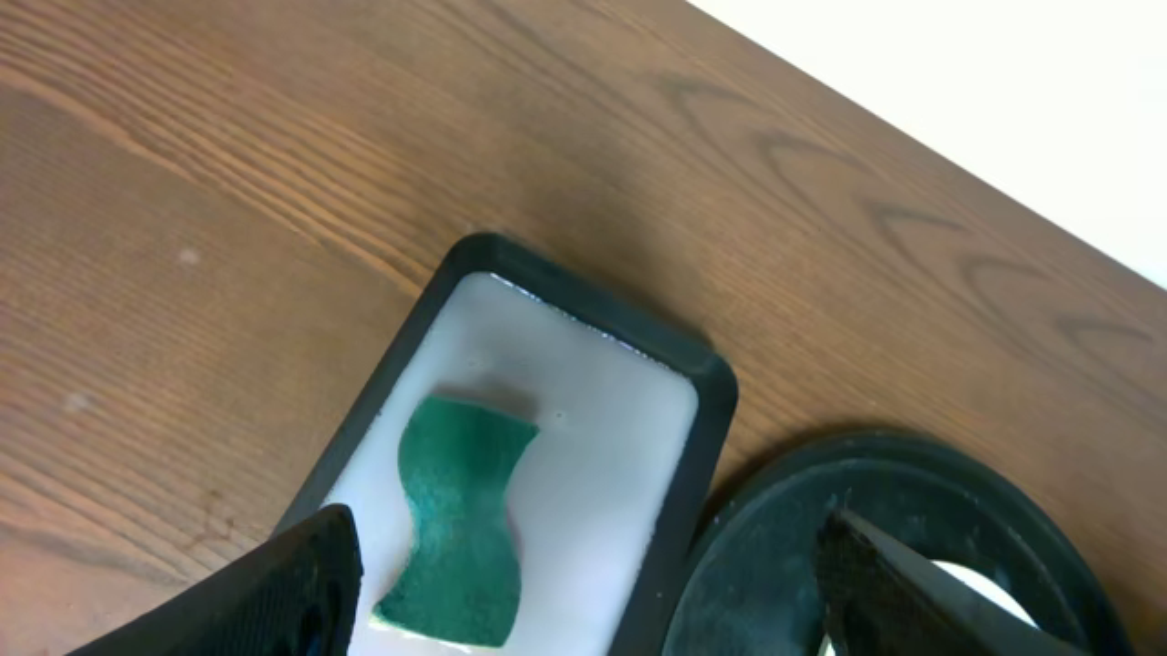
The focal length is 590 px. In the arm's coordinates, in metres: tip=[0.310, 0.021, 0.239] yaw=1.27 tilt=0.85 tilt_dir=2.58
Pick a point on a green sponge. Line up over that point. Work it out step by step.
Green sponge: at (456, 520)
Spot straight below the gripper: (456, 544)
Offset right in the image ≈ 0.000 m
Offset up in the image ≈ 0.011 m
Image right, in the arm's axes = (cos(yaw), sin(yaw)) = (cos(1.27), sin(1.27)) = (0.296, 0.955)
Image up, in the arm's axes = (-sin(yaw), cos(yaw)) = (-0.955, 0.296)
Move = offset right · image right + offset up · image up = 0.000 · (0.296, 0.955) + 0.011 · (-0.955, 0.296) = (-0.011, 0.003) m
Goal = tip + move = (0.310, 0.021) + (-0.011, 0.003) = (0.299, 0.024) m
Distance to move = √((-0.011)² + 0.003²) = 0.011 m
Lined up before the move (within 0.02 m)? 0.011 < 0.02, so yes
